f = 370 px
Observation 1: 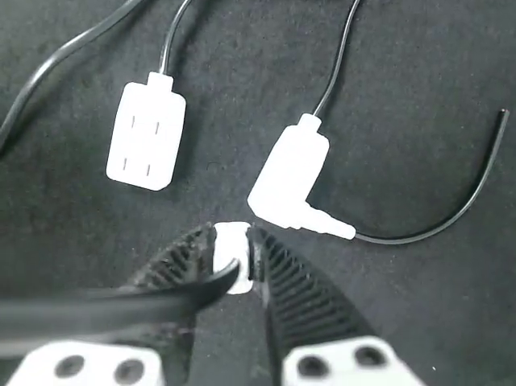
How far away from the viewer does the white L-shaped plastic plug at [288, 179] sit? About 17.4 cm.
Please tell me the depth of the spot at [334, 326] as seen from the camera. About 8.6 cm.
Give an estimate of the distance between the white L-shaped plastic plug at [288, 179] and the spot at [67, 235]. About 12.7 cm.
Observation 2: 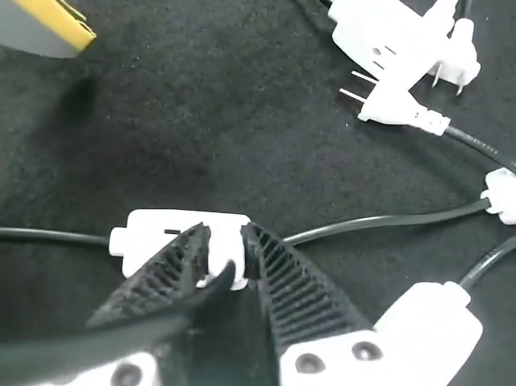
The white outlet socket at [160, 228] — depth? About 15.3 cm.
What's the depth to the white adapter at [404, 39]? About 17.5 cm.
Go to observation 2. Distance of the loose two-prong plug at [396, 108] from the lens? About 17.2 cm.
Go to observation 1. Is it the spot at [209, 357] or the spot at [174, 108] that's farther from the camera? The spot at [209, 357].
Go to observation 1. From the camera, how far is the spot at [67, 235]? About 20.4 cm.
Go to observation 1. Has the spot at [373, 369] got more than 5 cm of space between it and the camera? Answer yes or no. Yes.
